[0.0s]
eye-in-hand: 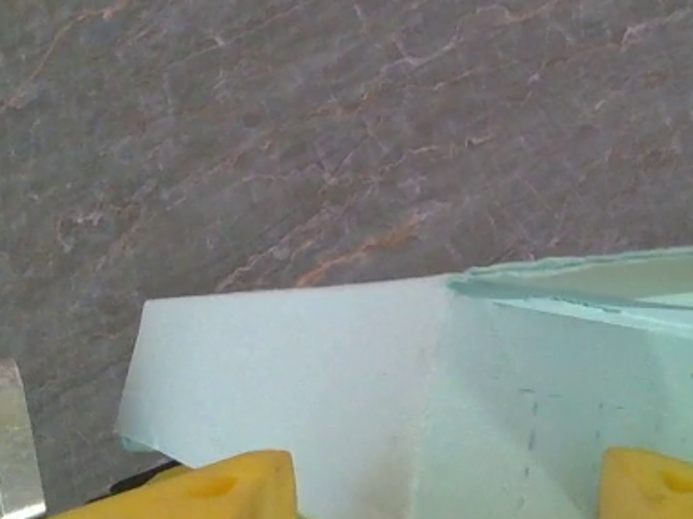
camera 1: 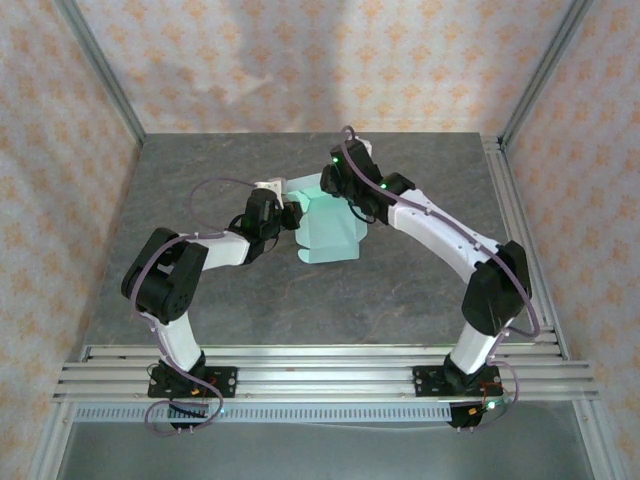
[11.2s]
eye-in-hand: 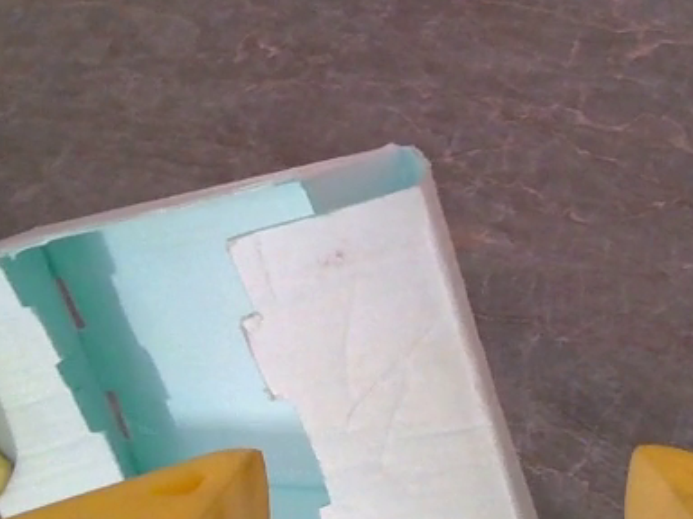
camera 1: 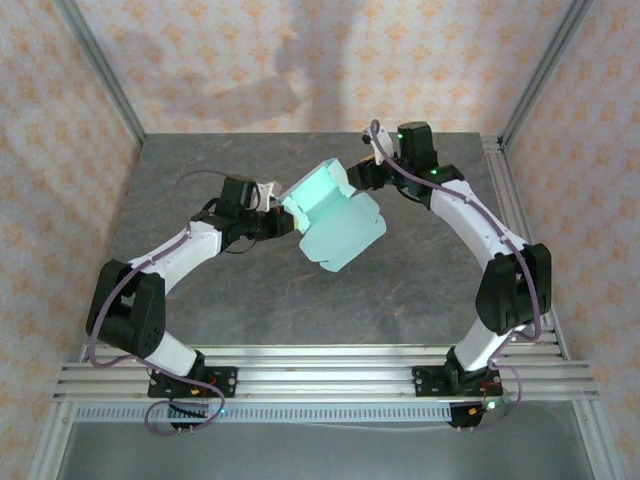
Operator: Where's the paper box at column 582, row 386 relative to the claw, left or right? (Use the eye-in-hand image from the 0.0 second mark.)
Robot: right
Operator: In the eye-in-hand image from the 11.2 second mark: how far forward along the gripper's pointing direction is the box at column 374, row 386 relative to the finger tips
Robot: approximately 4.2 cm
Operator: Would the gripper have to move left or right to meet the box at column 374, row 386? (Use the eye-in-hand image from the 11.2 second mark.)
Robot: left
